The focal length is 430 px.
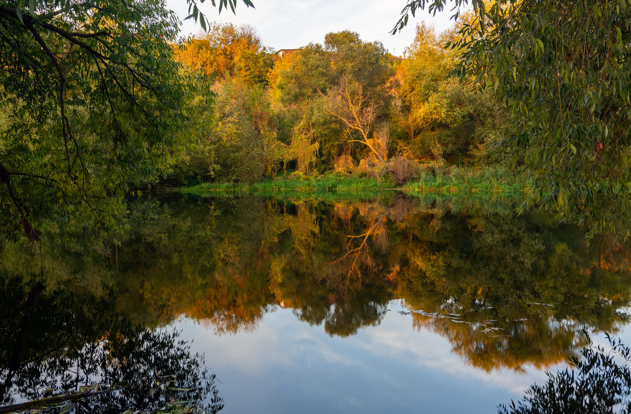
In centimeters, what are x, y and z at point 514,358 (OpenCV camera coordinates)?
(208, 158, 451)

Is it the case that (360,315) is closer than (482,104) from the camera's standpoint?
Yes

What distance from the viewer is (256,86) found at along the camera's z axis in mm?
37062

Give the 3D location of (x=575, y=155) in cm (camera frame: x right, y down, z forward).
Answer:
(253, -50, 419)

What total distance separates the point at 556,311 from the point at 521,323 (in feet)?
2.54

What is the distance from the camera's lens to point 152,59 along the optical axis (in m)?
6.80

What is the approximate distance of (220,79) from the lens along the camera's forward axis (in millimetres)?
39156

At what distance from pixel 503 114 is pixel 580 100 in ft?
92.1

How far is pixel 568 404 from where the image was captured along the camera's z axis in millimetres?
3611

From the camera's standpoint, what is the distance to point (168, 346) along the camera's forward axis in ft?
16.0

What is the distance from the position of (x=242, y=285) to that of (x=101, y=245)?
495cm

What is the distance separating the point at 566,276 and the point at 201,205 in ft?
57.7

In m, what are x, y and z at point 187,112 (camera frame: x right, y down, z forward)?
(-2.21, -1.65, 7.47)

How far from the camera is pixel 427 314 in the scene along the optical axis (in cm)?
596

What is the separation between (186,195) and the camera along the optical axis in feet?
99.0

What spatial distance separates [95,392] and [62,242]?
321 inches

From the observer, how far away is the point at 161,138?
277 inches

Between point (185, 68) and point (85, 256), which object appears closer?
point (85, 256)

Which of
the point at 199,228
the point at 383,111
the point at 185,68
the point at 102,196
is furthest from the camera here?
the point at 383,111

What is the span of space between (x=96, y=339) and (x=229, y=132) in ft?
92.3

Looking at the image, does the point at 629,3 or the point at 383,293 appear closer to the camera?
the point at 629,3

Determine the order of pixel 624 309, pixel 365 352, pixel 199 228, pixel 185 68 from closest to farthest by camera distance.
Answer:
pixel 365 352
pixel 624 309
pixel 199 228
pixel 185 68

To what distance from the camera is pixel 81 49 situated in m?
6.94
